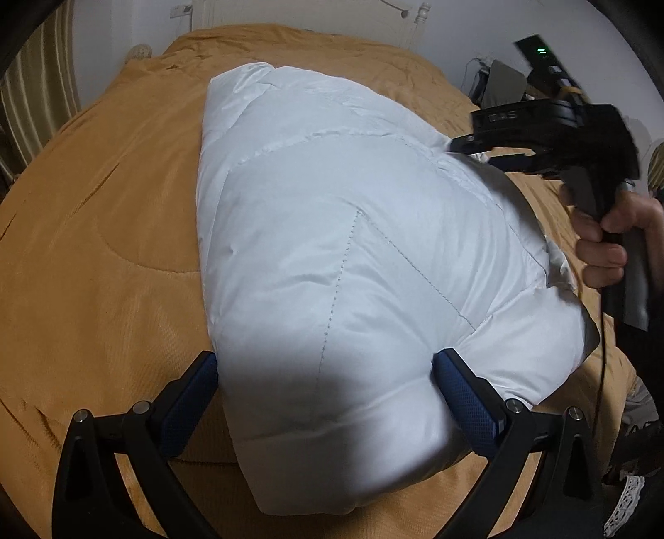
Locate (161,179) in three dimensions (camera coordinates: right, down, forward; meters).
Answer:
(-0.164, -0.097, 0.203)

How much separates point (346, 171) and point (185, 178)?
0.17m

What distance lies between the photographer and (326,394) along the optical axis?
8.2cm

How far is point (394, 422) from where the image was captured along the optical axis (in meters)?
0.08

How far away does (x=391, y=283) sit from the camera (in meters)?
0.10

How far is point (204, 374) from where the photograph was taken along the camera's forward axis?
0.09 metres

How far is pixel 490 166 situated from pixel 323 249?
19.6cm

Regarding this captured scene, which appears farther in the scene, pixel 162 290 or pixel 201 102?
pixel 201 102

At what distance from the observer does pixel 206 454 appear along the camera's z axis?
0.323ft

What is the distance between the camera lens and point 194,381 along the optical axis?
0.08 metres

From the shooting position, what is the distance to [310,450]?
0.249 ft

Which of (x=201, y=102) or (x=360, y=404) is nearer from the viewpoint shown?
(x=360, y=404)

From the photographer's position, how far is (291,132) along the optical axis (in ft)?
0.44

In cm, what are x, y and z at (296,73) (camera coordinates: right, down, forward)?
(-2.7, -18.4, 17.6)

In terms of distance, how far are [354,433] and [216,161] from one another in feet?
0.54

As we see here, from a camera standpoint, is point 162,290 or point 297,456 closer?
point 297,456

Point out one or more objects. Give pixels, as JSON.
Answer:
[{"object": "orange bedspread", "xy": [103, 216]}]

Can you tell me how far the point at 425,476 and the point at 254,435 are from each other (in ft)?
0.24
